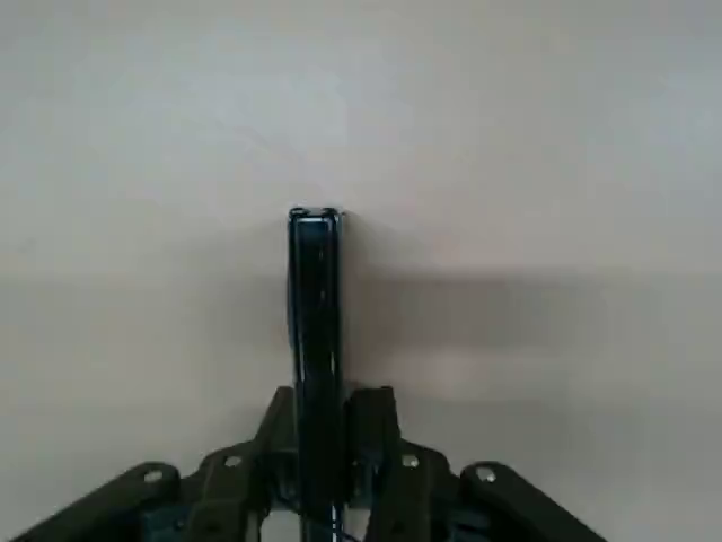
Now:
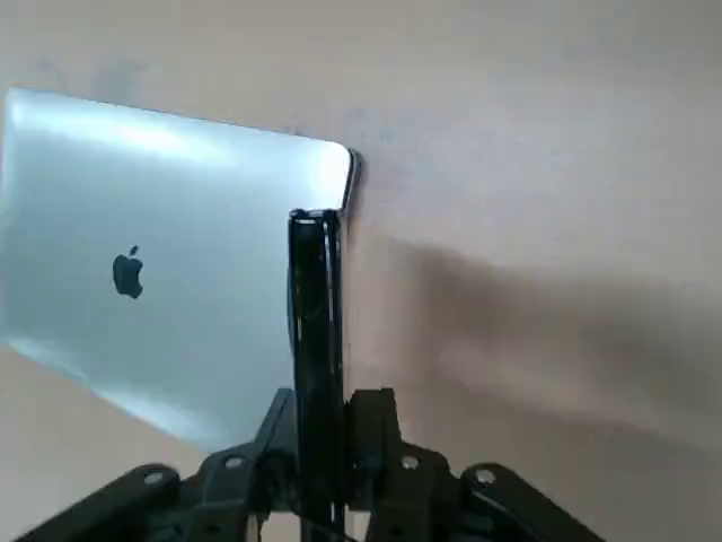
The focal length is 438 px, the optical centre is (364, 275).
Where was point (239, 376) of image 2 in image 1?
out of view
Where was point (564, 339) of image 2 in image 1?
out of view
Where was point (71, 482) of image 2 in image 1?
out of view
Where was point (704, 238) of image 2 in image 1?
out of view
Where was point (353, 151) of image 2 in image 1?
out of view
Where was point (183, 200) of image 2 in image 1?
out of view
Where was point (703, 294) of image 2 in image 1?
out of view
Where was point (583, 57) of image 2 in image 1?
out of view
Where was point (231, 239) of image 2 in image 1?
out of view
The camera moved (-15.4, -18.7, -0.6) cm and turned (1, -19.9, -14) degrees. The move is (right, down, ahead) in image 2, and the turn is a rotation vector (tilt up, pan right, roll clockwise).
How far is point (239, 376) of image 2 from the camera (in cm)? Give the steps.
Match in image 1: out of view, so can't triangulate
Depth by eye ≈ 27.1 cm
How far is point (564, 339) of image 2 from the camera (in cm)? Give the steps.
Match in image 1: out of view, so can't triangulate
Depth by eye ≈ 20.3 cm
